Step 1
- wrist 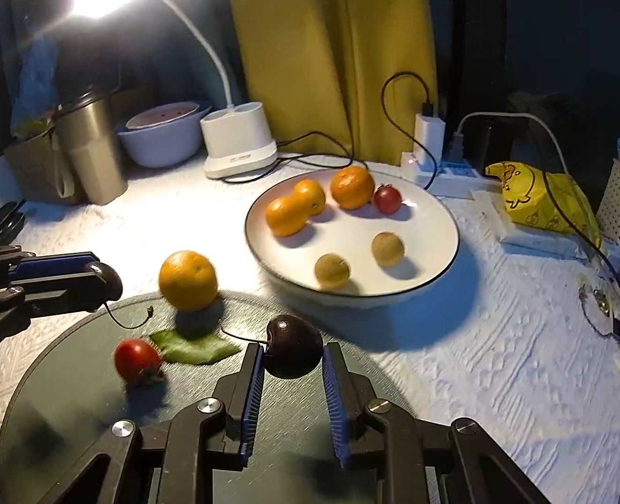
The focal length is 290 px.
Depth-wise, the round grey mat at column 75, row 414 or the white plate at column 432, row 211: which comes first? the round grey mat
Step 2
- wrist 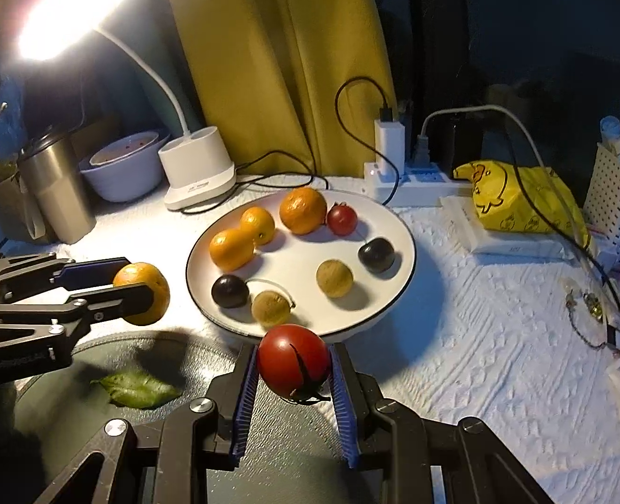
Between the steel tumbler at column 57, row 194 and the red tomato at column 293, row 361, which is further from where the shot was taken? the steel tumbler
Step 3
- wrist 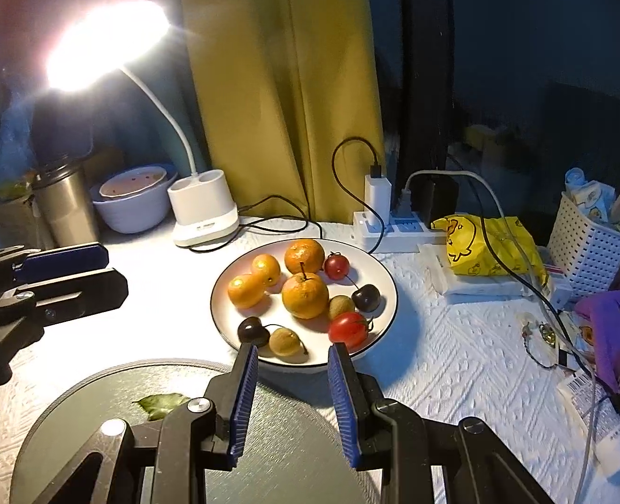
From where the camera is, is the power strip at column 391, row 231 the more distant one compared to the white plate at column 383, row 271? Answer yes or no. yes
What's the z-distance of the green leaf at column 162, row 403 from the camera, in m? 0.191 m
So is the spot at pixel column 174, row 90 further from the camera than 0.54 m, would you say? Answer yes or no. no
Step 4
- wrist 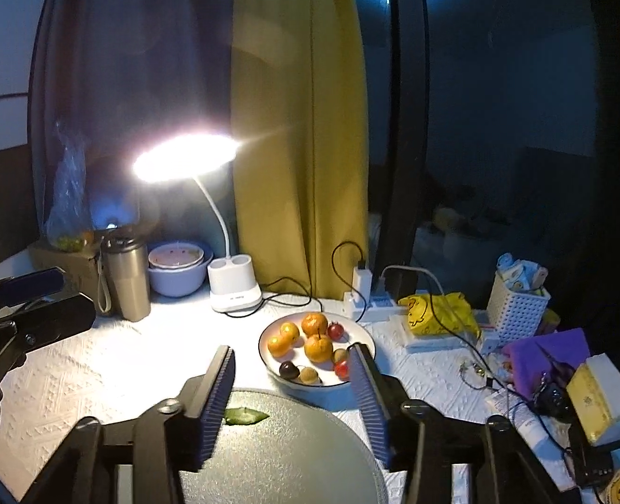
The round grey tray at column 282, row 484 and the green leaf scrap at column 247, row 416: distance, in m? 0.107 m
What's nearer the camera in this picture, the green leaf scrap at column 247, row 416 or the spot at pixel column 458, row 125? the green leaf scrap at column 247, row 416
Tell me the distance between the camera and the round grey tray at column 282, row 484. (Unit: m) 0.230 m
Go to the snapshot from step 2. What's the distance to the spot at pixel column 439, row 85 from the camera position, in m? 0.309 m
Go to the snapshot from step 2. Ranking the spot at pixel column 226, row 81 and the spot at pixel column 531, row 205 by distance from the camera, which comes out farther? the spot at pixel column 226, row 81
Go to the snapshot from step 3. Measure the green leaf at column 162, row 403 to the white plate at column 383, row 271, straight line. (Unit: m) 0.245 m
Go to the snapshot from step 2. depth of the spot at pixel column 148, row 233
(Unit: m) 0.317 m
